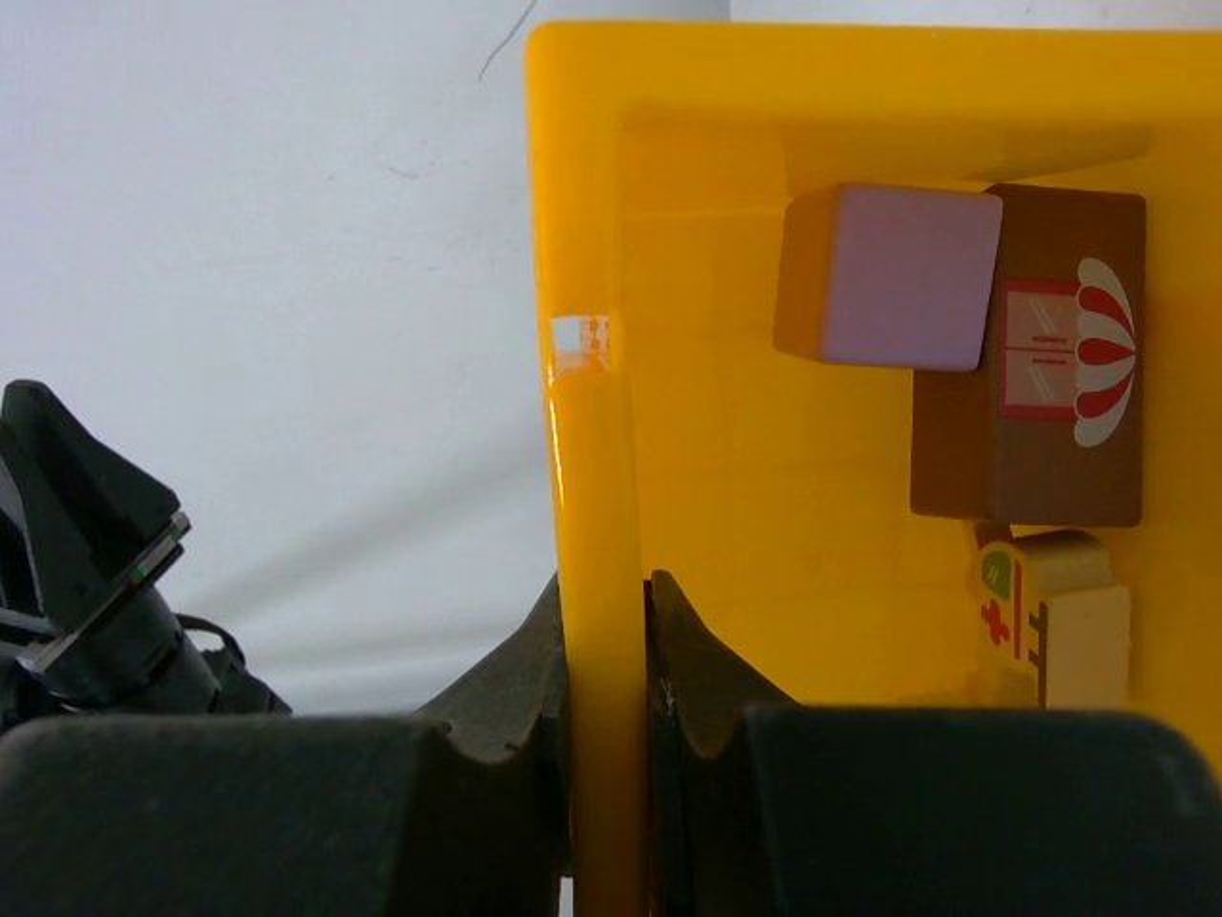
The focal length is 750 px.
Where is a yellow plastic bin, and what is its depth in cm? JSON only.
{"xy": [718, 459], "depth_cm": 18.0}
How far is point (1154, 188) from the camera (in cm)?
14.3
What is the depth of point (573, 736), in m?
0.10
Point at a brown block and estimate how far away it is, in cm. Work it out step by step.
Location: (1024, 440)
Edges: (1025, 521), (1030, 185)
Span in the image = sqrt((1030 - 1025)**2 + (521 - 185)**2) = 336 px
Physical span ~ 6.7 cm
Distance from the camera = focal length * physical span / span in the image = 750 * 6.7 / 336 = 15.0 cm
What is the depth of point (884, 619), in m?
0.19
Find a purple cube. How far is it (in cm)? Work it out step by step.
Location: (913, 249)
Edges: (901, 368), (920, 189)
Span in the image = sqrt((920 - 901)**2 + (368 - 189)**2) = 180 px
Physical span ~ 3.4 cm
Distance from the camera = focal length * physical span / span in the image = 750 * 3.4 / 180 = 14.2 cm
